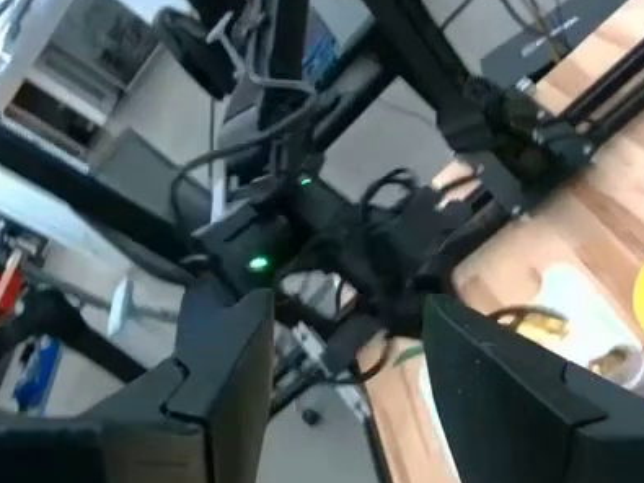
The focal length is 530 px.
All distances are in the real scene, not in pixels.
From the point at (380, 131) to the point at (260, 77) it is 2.34 m.
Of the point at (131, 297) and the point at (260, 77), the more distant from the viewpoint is the point at (131, 297).
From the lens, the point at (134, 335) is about 2.94 m away.
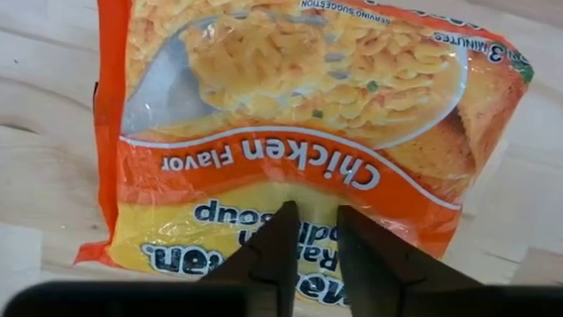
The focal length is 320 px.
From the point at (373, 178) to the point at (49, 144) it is 0.13 m.
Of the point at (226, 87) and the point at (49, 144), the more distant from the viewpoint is the point at (49, 144).
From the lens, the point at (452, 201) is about 0.10 m away.
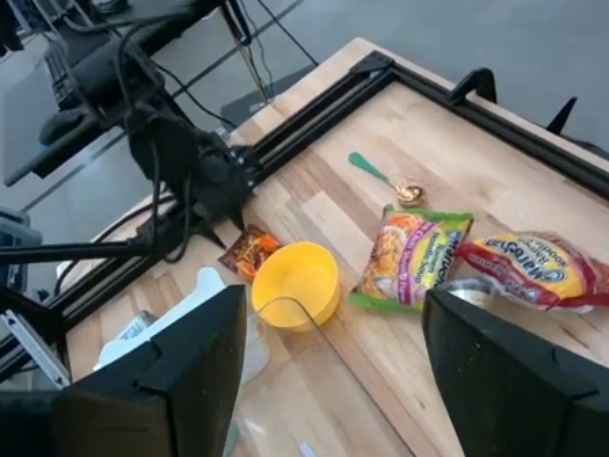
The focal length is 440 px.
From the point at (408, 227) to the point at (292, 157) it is 0.30 m.
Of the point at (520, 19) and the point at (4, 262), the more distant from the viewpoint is the point at (520, 19).
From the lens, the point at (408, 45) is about 2.25 m away.
